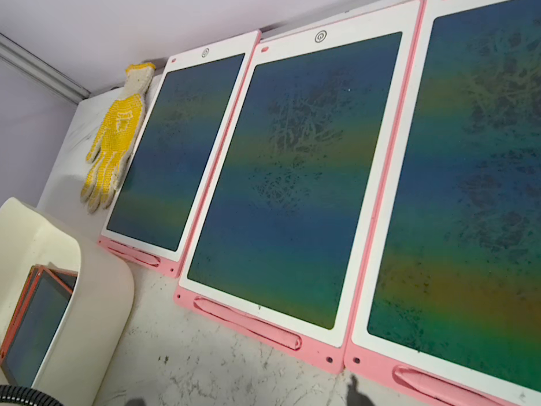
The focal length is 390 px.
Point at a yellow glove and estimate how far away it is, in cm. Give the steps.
Location: (111, 147)
Endpoints: (90, 211), (138, 64)
Size in pixels = √((138 - 90)² + (211 - 64)²) = 155 px
True size ≈ 23.5 cm
Distance = focal length × true size / size in pixels = 390 × 23.5 / 155 = 59.1 cm
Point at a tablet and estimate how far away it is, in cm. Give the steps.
Location: (154, 210)
Endpoints: (137, 263), (210, 44)
Size in pixels = √((210 - 137)² + (263 - 44)²) = 231 px
True size ≈ 28.6 cm
Distance = focal length × true size / size in pixels = 390 × 28.6 / 231 = 48.3 cm
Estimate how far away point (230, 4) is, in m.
0.484
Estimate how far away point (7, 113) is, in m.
0.768
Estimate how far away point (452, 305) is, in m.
0.229
